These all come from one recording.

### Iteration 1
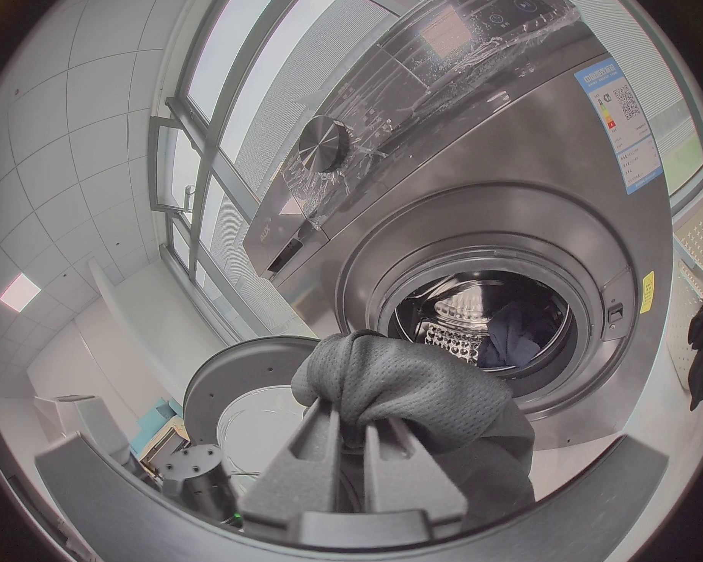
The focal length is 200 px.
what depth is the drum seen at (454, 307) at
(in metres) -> 0.55
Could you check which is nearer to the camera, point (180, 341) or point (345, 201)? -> point (345, 201)
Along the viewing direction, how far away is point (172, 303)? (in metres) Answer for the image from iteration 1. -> 2.71
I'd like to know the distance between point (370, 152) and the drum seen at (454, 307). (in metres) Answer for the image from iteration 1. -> 0.53

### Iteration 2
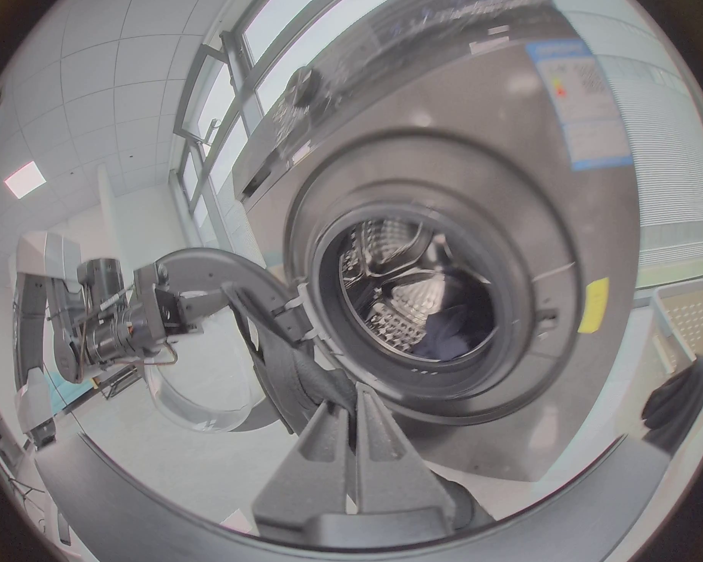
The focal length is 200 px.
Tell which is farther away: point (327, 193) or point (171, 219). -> point (171, 219)
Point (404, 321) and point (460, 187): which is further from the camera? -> point (404, 321)
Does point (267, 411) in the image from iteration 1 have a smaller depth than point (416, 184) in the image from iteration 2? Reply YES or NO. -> NO
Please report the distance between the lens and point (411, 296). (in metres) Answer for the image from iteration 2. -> 0.58
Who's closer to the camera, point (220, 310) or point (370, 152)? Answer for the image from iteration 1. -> point (370, 152)
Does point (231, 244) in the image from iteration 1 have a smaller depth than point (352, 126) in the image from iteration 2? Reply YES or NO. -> NO
